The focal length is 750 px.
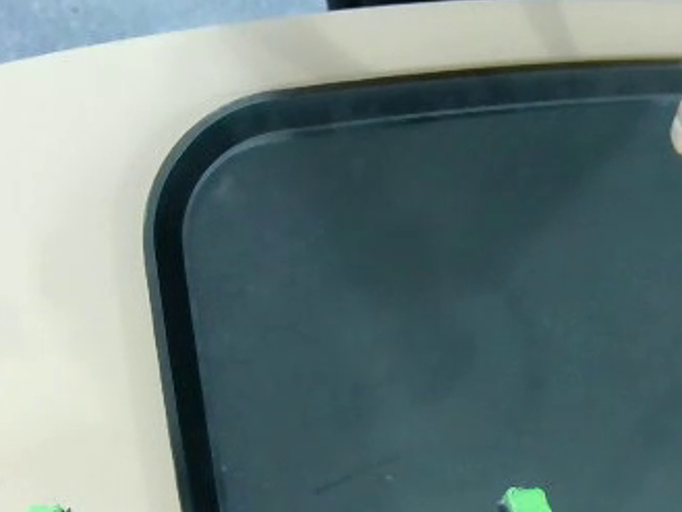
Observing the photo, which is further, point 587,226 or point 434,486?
point 587,226

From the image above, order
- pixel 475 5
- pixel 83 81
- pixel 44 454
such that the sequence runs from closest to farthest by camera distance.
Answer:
pixel 44 454 < pixel 83 81 < pixel 475 5

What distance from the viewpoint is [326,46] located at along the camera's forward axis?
320mm

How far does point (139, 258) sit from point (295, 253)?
6.3cm

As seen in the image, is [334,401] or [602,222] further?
[602,222]

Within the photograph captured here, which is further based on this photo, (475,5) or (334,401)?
(475,5)

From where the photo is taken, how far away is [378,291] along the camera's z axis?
0.988 feet

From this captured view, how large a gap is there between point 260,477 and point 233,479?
1.1 centimetres

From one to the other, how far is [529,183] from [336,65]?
0.097m

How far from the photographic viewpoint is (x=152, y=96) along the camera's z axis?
0.308 meters

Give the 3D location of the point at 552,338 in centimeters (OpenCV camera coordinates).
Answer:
(8.9, 3.4, 30.6)

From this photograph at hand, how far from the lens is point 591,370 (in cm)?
30.6

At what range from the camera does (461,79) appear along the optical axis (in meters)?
0.310

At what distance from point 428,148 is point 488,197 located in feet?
0.107

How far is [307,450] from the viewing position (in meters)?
0.288

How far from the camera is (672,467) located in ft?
0.994

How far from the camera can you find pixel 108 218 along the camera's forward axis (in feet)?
0.976

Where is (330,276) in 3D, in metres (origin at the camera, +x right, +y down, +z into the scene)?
(-0.004, 0.008, 0.300)

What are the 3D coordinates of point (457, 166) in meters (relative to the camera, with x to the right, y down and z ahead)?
(0.049, -0.038, 0.313)

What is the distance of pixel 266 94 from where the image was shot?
297mm

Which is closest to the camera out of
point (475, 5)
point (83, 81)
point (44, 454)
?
point (44, 454)

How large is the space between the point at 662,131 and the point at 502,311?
0.393ft

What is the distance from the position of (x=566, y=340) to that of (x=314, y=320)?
107mm
